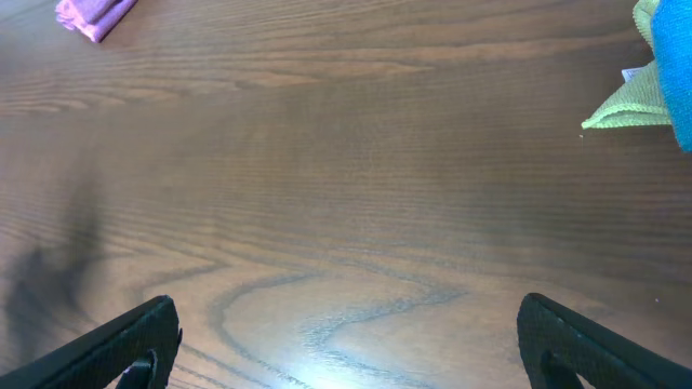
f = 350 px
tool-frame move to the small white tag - right by 19.4cm, up by 4.8cm, forward by 17.9cm
